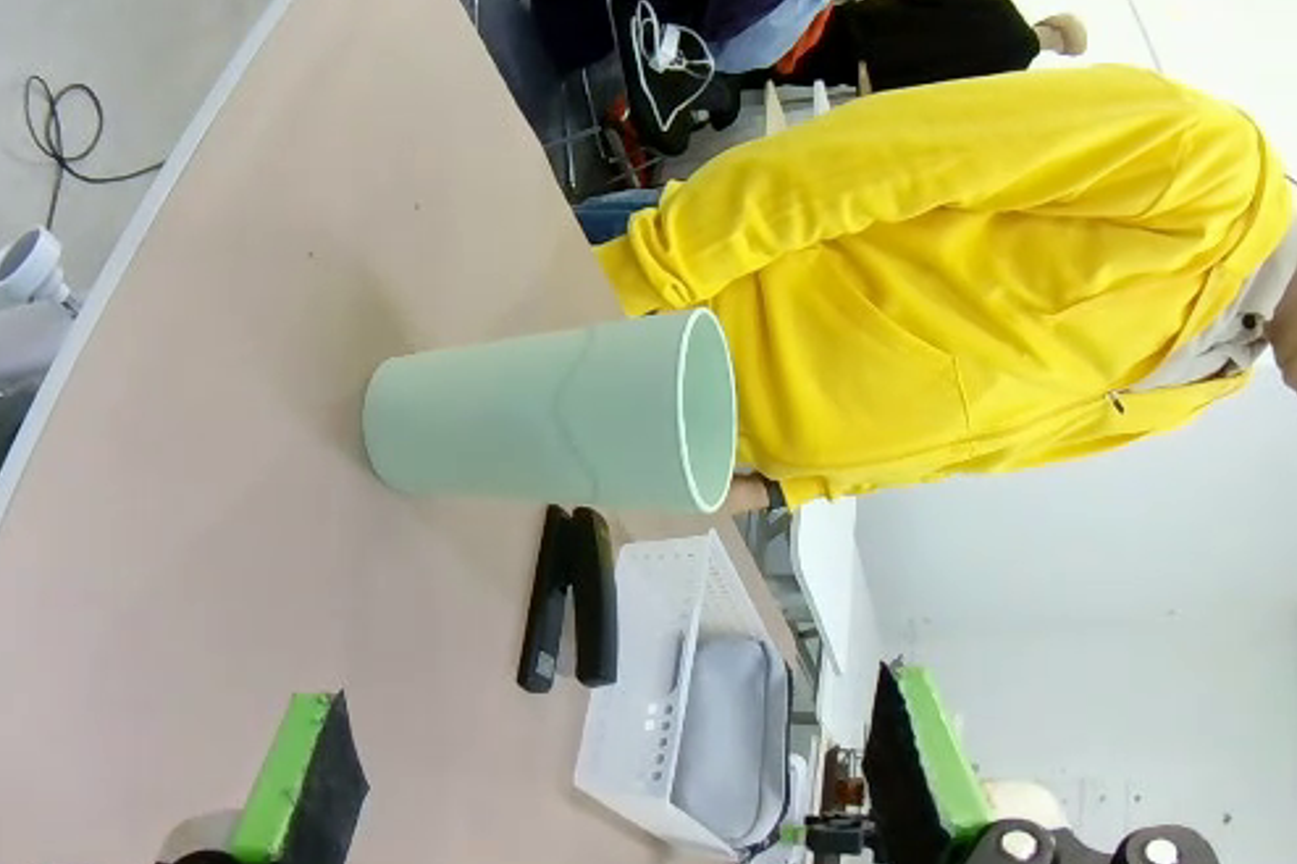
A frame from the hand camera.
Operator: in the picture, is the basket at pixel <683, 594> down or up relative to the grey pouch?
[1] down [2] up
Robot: 2
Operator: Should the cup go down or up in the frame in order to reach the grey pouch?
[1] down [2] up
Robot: 1
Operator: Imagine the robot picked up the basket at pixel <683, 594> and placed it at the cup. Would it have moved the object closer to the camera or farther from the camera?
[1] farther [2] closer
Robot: 2
